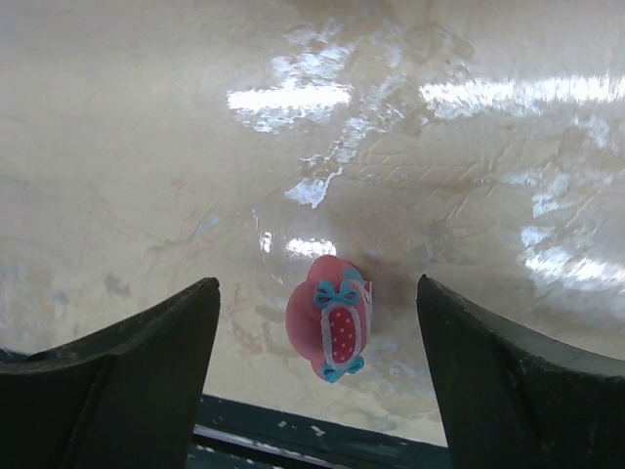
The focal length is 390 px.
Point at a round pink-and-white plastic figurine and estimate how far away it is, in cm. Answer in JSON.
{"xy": [328, 308], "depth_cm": 15.9}
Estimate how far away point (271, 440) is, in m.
0.257
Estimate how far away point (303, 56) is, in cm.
19.4
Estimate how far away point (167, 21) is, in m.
0.213
